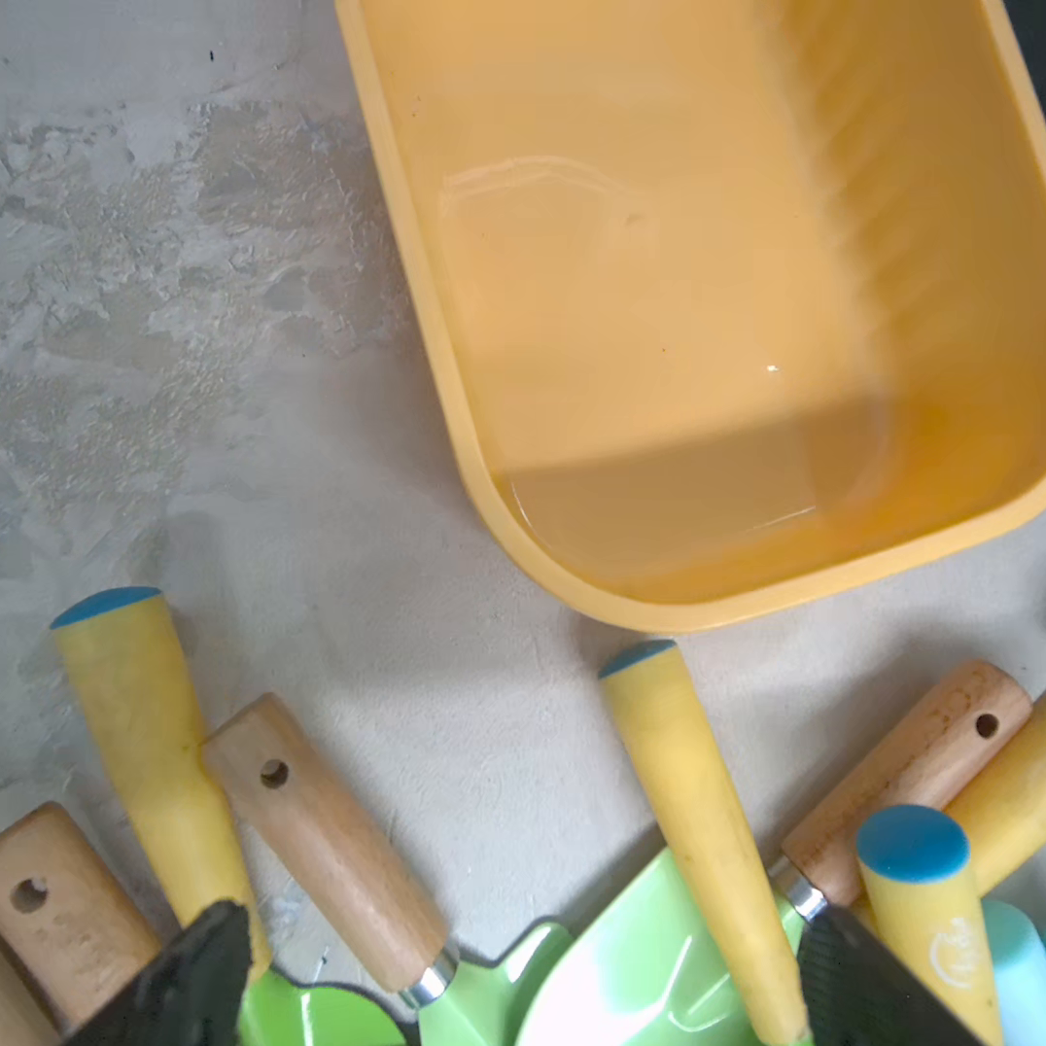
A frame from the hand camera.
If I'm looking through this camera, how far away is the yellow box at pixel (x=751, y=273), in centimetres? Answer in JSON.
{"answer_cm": 21.5}

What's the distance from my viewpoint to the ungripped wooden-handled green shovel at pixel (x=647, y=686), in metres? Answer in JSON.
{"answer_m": 0.178}

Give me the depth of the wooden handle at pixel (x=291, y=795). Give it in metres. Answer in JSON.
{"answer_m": 0.164}

